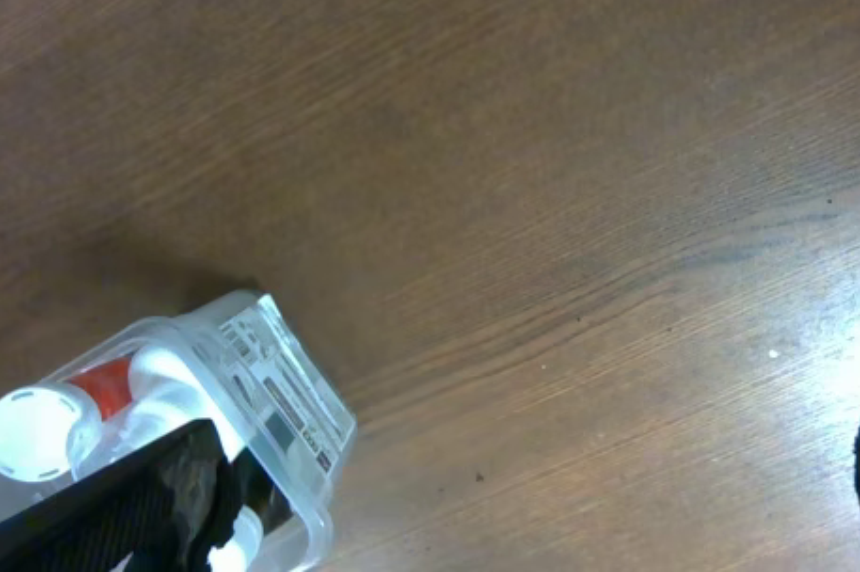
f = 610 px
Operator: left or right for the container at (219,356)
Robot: Left
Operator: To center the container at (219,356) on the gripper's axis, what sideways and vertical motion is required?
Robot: Left: 5.2 inches and down: 3.6 inches
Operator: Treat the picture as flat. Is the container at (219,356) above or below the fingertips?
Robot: Above
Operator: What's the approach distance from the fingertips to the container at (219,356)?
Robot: 5.8 inches
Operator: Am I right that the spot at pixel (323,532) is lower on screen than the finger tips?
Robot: Yes
